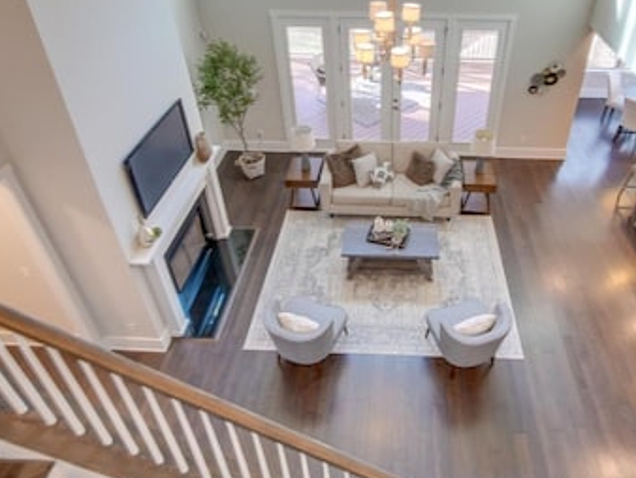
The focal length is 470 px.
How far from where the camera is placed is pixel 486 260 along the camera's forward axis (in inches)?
214

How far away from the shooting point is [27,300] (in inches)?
177

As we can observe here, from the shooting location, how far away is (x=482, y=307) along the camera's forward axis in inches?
173

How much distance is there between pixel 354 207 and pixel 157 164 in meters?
2.58

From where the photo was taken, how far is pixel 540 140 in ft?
22.3

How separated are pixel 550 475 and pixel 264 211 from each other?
14.1 ft

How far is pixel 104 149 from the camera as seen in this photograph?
372 cm

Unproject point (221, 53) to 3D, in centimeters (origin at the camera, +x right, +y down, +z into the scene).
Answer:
(-119, -239, 583)

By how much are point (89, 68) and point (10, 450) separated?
2.37 m

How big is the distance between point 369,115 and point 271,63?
175 cm

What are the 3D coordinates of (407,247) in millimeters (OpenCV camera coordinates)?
(1047, 57, 5259)

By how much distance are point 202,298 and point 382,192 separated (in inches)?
97.5

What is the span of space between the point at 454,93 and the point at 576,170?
2.27 meters

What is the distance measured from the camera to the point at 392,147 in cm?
640

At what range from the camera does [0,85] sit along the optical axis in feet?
10.5

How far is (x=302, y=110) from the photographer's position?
7308mm

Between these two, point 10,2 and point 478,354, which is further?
point 478,354

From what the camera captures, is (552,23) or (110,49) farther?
(552,23)

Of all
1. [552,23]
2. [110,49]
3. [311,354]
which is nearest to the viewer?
[110,49]

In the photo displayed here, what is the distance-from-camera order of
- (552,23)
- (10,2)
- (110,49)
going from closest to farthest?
1. (10,2)
2. (110,49)
3. (552,23)

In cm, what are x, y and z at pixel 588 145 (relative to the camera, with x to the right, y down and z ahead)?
(459, -157, 716)

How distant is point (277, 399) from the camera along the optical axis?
449 centimetres

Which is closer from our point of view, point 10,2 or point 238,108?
point 10,2
